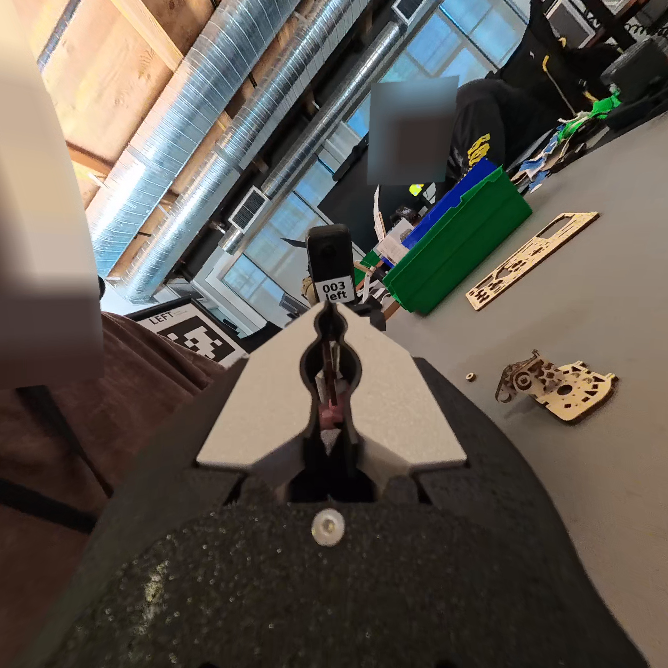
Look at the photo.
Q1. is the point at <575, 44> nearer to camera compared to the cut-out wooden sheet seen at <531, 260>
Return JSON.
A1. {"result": false}

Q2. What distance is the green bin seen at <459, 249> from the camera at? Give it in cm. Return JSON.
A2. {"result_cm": 53.2}

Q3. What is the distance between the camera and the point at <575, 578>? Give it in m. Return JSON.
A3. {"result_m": 0.047}

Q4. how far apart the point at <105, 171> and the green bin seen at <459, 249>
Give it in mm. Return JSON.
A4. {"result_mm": 3562}

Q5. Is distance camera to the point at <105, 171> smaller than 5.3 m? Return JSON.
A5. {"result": true}

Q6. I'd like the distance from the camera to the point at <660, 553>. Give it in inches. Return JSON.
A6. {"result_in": 4.3}

